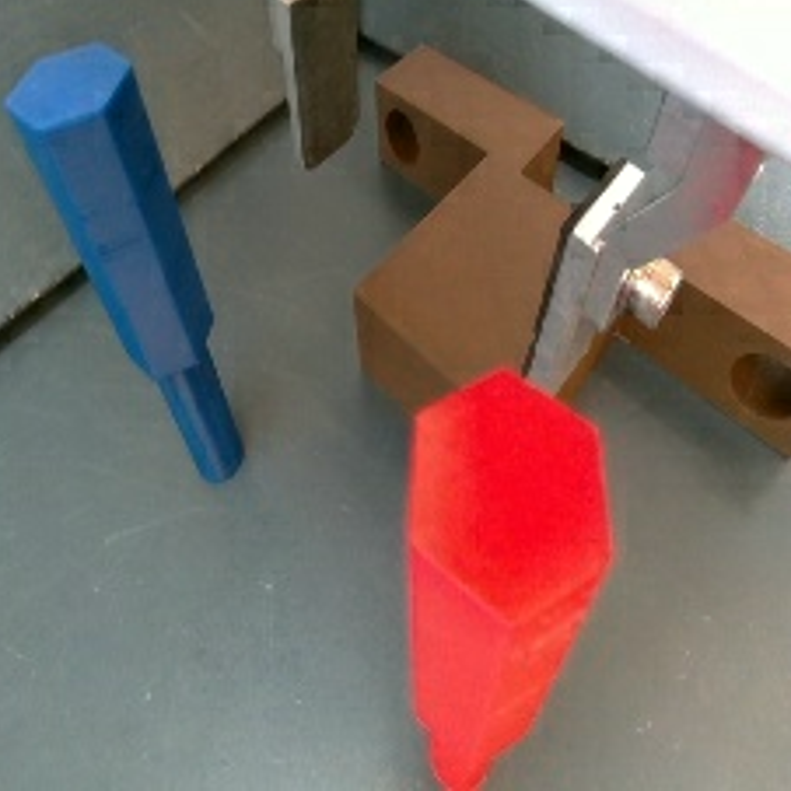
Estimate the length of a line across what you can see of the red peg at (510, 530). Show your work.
Real size ≈ 5.2 cm
Edge pixels: (510, 372), (510, 743)
Apparent size = 743 − 372 = 371 px
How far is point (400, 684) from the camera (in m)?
0.143
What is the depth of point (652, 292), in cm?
11.6
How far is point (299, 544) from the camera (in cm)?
16.3
